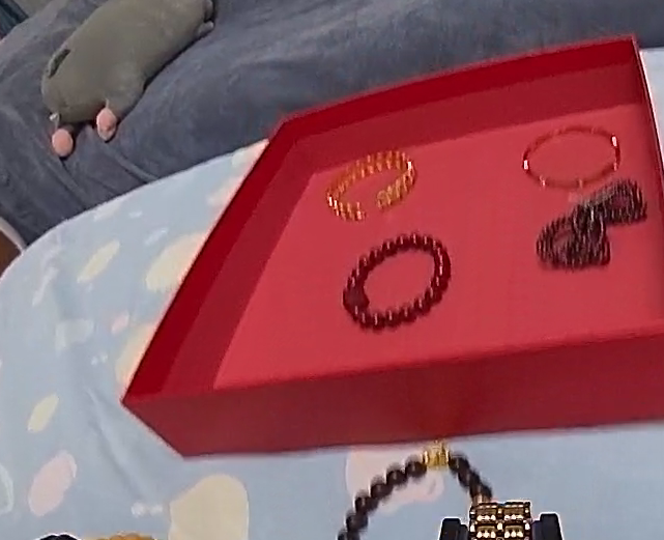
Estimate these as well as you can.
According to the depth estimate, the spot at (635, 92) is 0.35 meters from the camera.
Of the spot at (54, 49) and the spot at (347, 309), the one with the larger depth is the spot at (54, 49).
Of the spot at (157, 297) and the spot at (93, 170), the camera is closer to the spot at (157, 297).
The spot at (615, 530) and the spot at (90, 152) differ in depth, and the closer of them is the spot at (615, 530).
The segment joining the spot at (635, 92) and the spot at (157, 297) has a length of 0.35 meters.
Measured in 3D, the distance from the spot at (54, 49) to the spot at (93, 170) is 0.40 meters.
